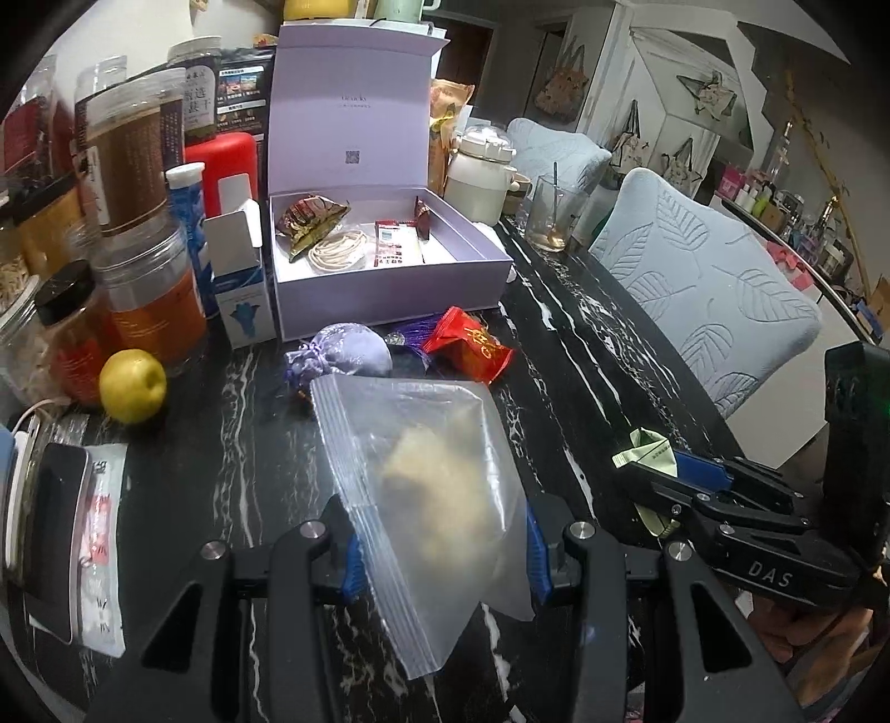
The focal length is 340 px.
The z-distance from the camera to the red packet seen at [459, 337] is 10.2 inches.
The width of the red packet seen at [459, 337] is 1.5 inches.
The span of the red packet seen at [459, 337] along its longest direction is 2.5 inches.
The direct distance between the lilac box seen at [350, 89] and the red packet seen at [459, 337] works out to 14.8 inches.
